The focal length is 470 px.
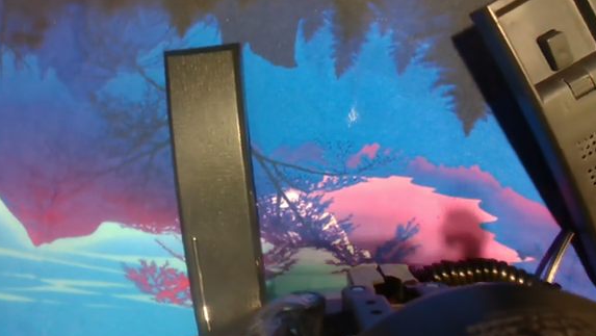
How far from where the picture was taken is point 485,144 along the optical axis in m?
0.304

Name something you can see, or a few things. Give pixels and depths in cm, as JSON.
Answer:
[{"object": "recessed phone cradle", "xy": [560, 59], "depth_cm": 25.8}, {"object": "handset", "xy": [213, 185], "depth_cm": 27.5}]

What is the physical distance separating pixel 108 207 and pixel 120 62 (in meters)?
0.096

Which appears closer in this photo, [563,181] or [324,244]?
[563,181]

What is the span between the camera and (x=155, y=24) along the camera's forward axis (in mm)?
311

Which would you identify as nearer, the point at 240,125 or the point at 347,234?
the point at 240,125

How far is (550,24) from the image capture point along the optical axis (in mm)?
259

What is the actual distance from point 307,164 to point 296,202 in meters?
0.026

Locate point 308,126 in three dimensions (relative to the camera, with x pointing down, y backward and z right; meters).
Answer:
(-0.027, -0.308, 0.007)

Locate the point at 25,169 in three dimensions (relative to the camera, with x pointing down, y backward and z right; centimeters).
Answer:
(0.1, -31.5, -18.1)

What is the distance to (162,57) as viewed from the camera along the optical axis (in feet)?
1.019

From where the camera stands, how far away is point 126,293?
1.027ft

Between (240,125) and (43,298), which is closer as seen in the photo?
(240,125)

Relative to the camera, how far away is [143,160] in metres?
0.312

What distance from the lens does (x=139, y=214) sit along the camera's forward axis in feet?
1.025

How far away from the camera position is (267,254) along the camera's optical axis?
309mm

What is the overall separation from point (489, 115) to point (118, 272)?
0.864 feet

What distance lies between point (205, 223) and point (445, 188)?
0.505 feet
